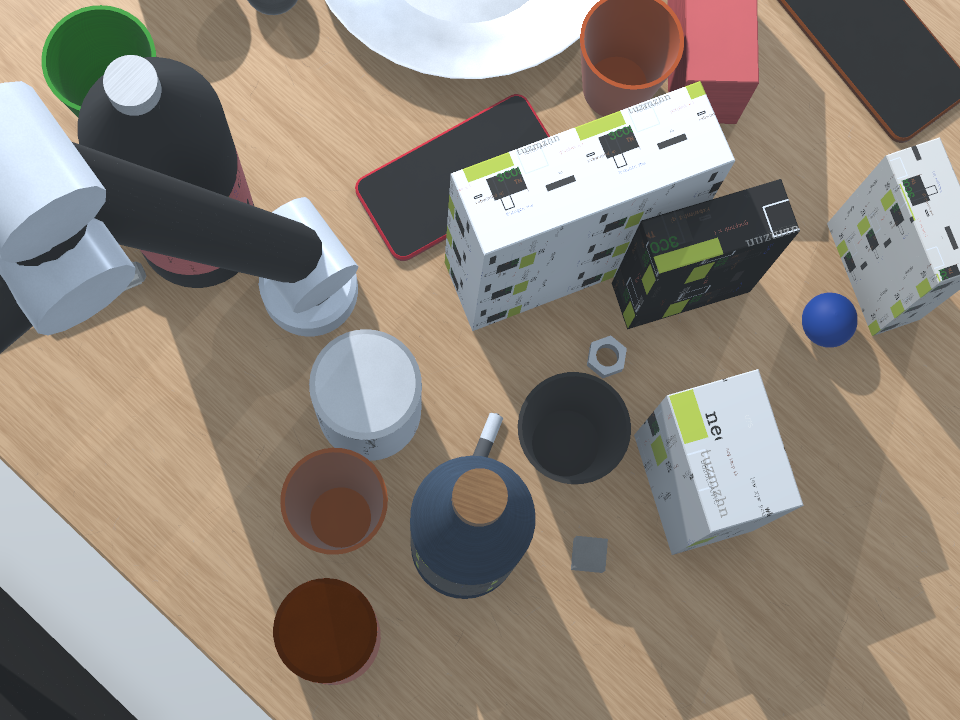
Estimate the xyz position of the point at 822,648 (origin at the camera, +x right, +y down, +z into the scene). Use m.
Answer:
(0.242, 0.204, 1.228)

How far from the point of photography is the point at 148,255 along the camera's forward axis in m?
1.20

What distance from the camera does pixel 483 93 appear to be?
129.9cm

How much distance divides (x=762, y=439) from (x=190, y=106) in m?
0.40

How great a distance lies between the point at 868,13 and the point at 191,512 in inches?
24.63

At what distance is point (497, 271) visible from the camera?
1104 millimetres

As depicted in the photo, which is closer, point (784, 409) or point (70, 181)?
point (70, 181)

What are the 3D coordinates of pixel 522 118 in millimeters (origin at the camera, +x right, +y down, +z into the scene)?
(31, -179, 1287)

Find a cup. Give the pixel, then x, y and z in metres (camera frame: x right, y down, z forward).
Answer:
(627, 52), at (0.110, -0.229, 1.295)

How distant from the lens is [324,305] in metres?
1.23

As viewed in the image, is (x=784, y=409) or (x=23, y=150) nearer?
(x=23, y=150)

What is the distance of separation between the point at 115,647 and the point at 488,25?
1.00 meters

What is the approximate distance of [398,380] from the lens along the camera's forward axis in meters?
1.14

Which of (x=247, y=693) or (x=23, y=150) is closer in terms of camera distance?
(x=23, y=150)

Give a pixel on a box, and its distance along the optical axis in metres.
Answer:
[577, 202], 1.056 metres

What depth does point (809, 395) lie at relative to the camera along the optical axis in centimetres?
126.3

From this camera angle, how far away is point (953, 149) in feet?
4.28

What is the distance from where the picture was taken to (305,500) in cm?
119.9

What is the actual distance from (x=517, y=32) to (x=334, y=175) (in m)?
0.17
